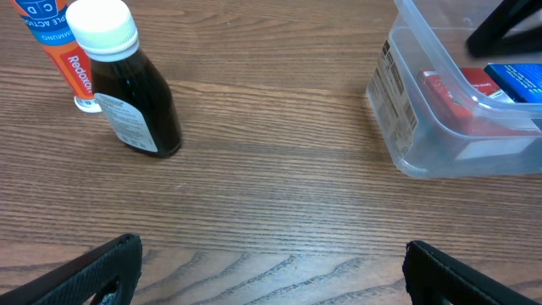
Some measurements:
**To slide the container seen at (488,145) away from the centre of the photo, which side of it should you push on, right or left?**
left

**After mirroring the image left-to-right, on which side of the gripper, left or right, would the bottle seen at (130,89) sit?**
right

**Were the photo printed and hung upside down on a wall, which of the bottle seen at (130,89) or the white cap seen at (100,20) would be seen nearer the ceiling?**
the bottle

